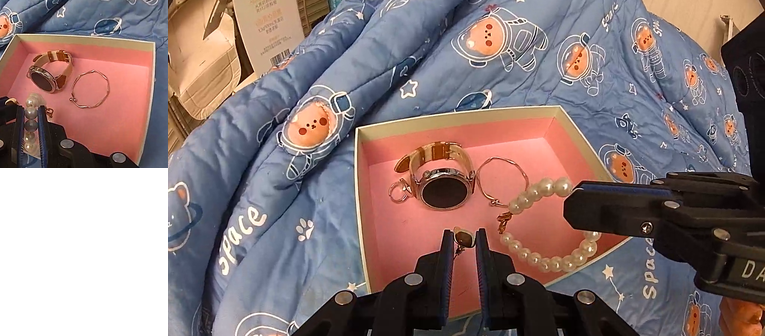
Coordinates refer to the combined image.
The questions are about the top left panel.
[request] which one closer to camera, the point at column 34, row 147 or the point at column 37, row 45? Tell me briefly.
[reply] The point at column 34, row 147.
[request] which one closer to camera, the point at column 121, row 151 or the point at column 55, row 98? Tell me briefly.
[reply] The point at column 121, row 151.
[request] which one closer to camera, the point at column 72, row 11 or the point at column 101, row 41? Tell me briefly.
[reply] The point at column 101, row 41.
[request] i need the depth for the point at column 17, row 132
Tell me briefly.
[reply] That's 8.8 cm.
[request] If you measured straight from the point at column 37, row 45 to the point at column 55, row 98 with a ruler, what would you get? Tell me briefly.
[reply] 8.7 cm or so.
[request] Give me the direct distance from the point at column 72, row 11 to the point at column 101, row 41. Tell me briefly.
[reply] roughly 8.5 cm
